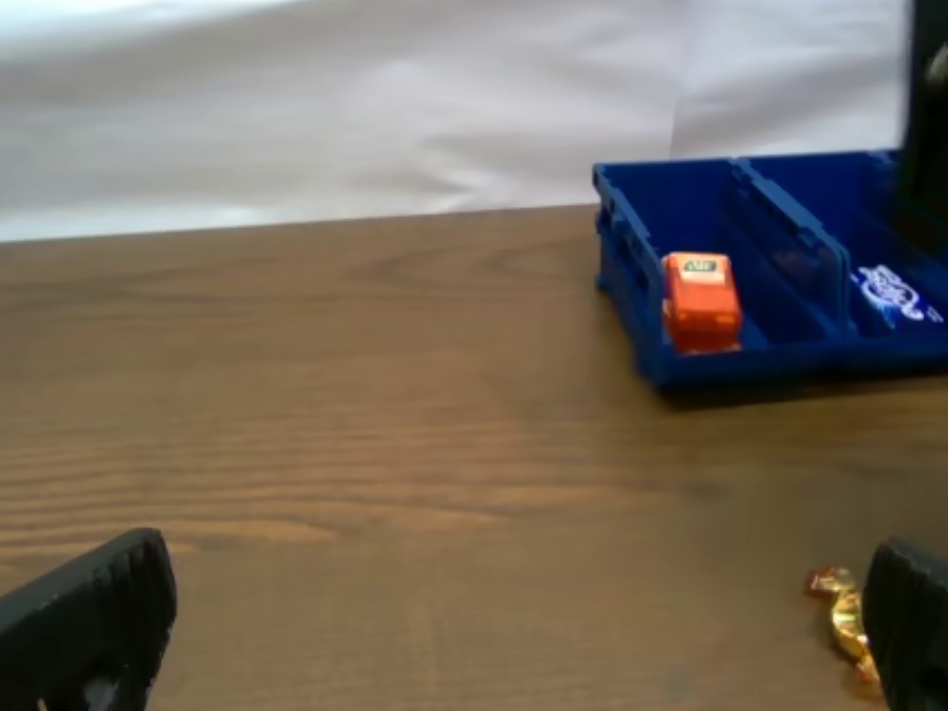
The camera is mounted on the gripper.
distance from fingertips to the blue-and-white candy at column 896, row 292? I need it in cm. Round it. 42
find the forward offset of the orange candy at column 697, row 299 from the fingertips along the approach axis
I need it in cm. Round it. 30
Tell me whether the orange candy at column 697, row 299 is left or right of the end effector. right
